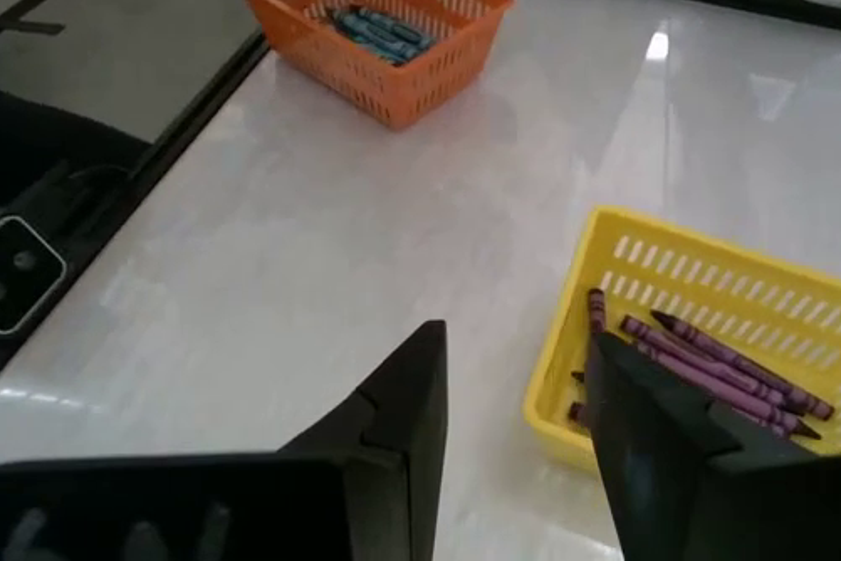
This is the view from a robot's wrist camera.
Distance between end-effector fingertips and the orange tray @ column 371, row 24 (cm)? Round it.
The distance separating the orange tray @ column 371, row 24 from the fingertips is 37 cm.
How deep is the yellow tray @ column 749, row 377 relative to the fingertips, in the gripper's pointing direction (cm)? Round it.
The along-axis distance from the fingertips to the yellow tray @ column 749, row 377 works out to 13 cm.
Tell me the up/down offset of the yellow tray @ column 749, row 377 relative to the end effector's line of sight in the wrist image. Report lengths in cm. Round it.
From the hand camera's perspective, the yellow tray @ column 749, row 377 is offset from the gripper centerline by 9 cm down.
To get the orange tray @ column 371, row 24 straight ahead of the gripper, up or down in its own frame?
To aim directly at the orange tray @ column 371, row 24, the end effector must shift, in its own frame, up.
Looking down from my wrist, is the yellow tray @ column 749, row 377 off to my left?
No
